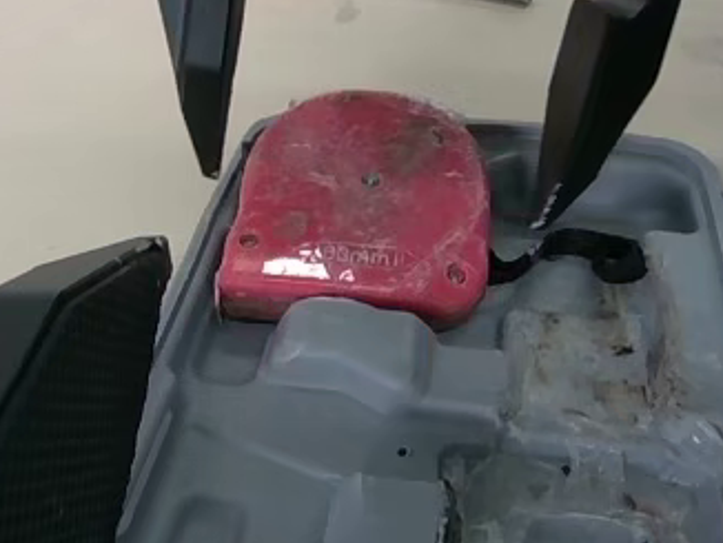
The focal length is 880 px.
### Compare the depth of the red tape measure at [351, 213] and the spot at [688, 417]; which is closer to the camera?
spot at [688, 417]

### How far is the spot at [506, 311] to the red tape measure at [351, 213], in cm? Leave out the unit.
4.1

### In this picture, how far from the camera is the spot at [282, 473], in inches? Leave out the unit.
6.5

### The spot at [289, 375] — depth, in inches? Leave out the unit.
7.0

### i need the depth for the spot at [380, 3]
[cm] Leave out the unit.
32.9

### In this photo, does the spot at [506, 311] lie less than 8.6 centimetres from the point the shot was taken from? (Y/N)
N

